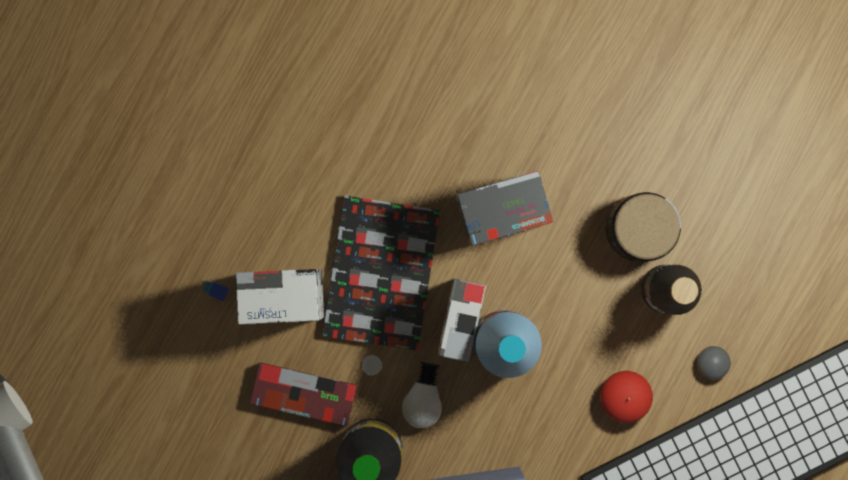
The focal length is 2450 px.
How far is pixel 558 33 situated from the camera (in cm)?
303.4

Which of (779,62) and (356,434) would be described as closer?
(356,434)

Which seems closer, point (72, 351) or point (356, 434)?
point (356, 434)

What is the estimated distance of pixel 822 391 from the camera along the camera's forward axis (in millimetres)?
3016

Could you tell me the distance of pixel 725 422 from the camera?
3013 mm

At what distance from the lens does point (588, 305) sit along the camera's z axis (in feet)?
9.944

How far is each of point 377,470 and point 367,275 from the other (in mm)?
358

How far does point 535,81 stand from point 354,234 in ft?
0.965

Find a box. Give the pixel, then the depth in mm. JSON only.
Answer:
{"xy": [504, 208], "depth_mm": 2861}

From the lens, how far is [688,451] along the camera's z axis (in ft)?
9.883

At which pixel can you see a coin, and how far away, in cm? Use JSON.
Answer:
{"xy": [371, 365], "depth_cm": 302.8}

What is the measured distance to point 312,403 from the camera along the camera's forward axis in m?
3.006

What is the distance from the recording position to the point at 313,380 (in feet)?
9.863

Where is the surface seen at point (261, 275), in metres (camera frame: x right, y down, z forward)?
(-0.191, 0.042, 2.872)

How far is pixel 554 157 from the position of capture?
9.950ft

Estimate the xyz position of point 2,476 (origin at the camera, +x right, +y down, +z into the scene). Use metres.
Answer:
(-0.442, 0.248, 2.564)

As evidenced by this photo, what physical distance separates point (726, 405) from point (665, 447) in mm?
91

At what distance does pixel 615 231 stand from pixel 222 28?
0.553 metres

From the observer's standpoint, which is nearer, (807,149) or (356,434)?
(356,434)
